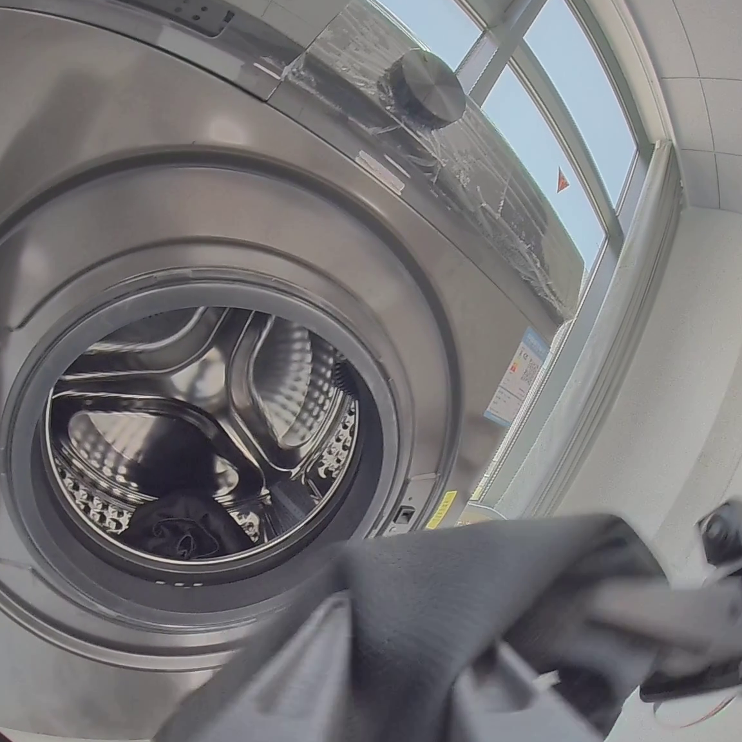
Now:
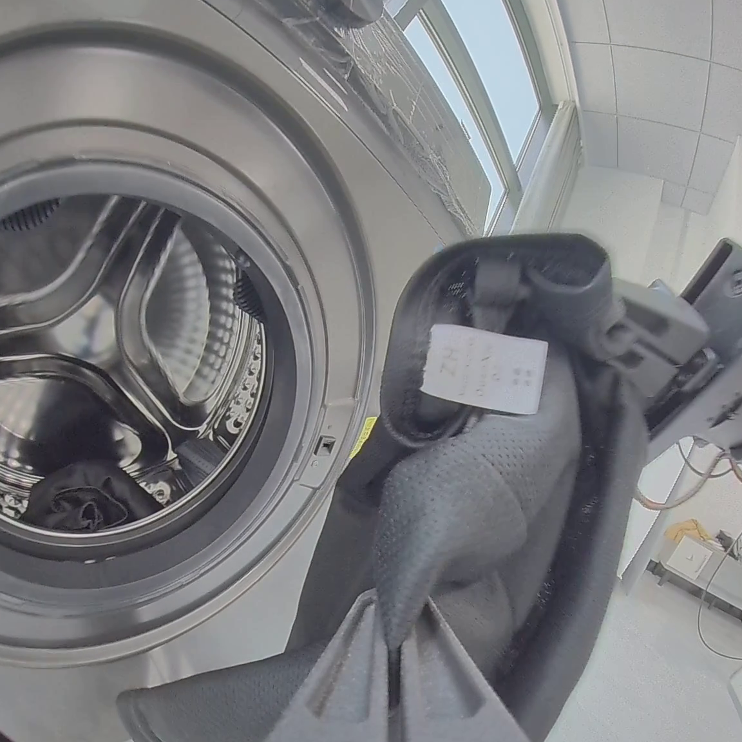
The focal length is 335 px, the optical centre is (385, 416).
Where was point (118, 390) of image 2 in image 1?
[222, 430]
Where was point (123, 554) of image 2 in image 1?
[210, 583]
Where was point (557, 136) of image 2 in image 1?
[656, 178]
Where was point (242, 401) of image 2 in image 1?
[334, 452]
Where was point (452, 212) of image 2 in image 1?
[543, 297]
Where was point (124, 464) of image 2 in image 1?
[221, 494]
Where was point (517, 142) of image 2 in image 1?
[615, 186]
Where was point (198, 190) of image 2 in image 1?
[300, 302]
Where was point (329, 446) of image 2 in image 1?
[408, 515]
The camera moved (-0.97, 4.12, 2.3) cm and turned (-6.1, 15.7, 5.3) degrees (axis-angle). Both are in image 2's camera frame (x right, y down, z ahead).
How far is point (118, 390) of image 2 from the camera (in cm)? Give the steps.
Same point in image 1: (222, 430)
Lens distortion: too large to triangulate
Depth by eye ≈ 39.7 cm
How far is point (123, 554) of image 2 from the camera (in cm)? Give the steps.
Same point in image 1: (210, 583)
Lens distortion: too large to triangulate
Depth by eye ≈ 25.6 cm
